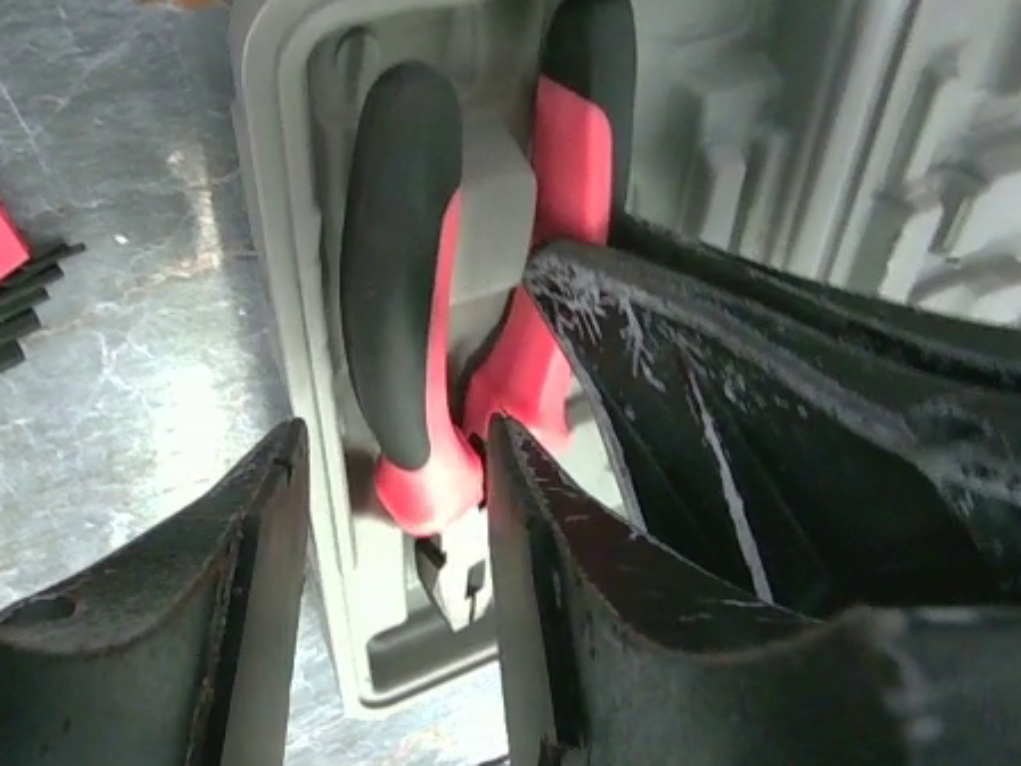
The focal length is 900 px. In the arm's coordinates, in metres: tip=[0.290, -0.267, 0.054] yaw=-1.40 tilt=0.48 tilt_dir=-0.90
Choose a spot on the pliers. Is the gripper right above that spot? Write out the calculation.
Pliers: at (402, 219)
Where the gripper would land: (372, 406)
Error right in the picture ~ 0.004 m
Error up in the picture ~ 0.038 m
Picture right, in the arm's axes = (cos(yaw), sin(yaw)) = (cos(-1.40), sin(-1.40)) = (0.170, -0.985)
Picture up, in the arm's axes = (-sin(yaw), cos(yaw)) = (0.985, 0.170)
Move = error right * picture right + error up * picture up = 0.004 * (0.170, -0.985) + 0.038 * (0.985, 0.170) = (0.038, 0.003) m
New position = tip + move = (0.290, -0.267) + (0.038, 0.003) = (0.328, -0.264) m
Distance to move = sqrt(0.038**2 + 0.003**2) = 0.038 m
Lined up (within 0.02 m)? 0.038 >= 0.02, so no
